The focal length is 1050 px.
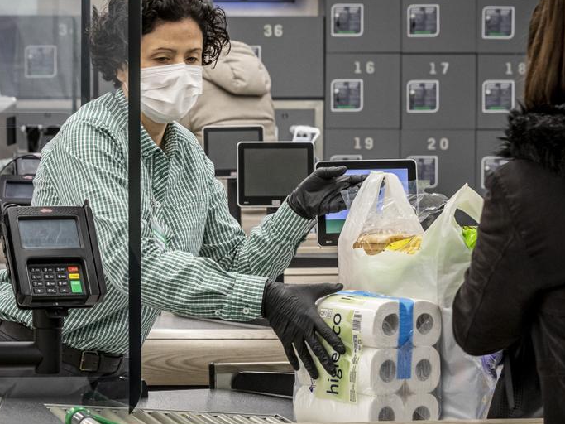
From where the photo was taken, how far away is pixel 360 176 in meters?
2.39

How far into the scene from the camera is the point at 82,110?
1951 mm

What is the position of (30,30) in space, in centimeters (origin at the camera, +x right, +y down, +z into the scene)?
(-137, -98, 565)

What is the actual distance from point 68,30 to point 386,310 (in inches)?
125

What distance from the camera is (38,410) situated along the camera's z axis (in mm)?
1824

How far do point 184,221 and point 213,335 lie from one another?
1.08 metres

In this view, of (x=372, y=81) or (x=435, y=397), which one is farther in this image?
(x=372, y=81)

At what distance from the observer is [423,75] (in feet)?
25.6

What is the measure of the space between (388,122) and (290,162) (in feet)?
14.0

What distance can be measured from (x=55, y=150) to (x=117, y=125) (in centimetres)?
13

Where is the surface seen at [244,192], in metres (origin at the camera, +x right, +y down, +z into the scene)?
(-0.13, -0.07, 3.70)

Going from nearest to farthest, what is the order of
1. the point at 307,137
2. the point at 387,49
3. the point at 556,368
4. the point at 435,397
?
1. the point at 556,368
2. the point at 435,397
3. the point at 307,137
4. the point at 387,49

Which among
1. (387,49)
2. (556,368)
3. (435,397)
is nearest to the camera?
(556,368)

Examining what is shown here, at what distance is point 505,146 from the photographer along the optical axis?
1552 millimetres

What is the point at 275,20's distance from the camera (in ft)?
25.1

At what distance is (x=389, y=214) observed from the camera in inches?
81.1

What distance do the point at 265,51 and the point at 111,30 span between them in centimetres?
587

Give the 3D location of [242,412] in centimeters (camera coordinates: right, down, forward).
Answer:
(-8, 39, 206)

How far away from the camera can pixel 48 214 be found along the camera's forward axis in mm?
1731

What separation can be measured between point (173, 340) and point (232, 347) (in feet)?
0.63

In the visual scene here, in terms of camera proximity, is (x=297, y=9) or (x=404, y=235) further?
(x=297, y=9)

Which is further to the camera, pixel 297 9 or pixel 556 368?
pixel 297 9

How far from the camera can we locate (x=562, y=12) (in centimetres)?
159
